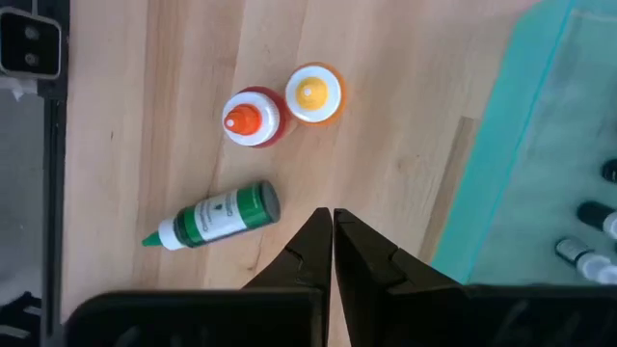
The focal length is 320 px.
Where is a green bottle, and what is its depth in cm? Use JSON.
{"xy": [217, 217], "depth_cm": 23.8}
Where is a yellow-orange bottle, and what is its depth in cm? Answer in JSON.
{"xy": [313, 93], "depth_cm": 14.5}
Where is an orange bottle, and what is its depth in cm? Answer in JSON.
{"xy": [253, 119], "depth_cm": 15.1}
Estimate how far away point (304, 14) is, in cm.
23.4
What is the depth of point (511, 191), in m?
0.245
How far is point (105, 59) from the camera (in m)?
0.254
